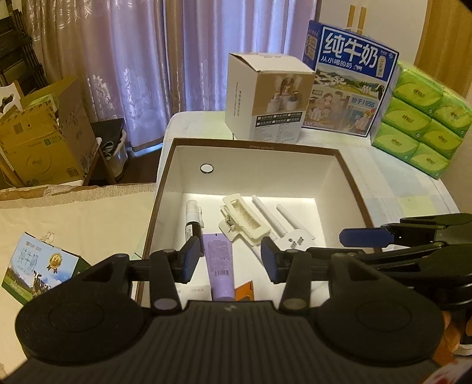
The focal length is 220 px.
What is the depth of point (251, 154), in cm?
31.1
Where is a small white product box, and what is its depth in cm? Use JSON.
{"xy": [269, 88], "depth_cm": 35.8}
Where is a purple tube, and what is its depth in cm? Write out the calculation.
Pixel: (217, 245)
Edges: (207, 268), (233, 266)
Span in pixels = sqrt((233 - 207)**2 + (268 - 266)**2) = 26 px
True span ~ 3.4 cm
Distance = focal length * true span / span in pixels = 220 * 3.4 / 26 = 28.8 cm
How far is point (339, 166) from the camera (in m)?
0.296
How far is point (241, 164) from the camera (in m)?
0.326
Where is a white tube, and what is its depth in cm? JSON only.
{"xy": [279, 228], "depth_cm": 33.5}
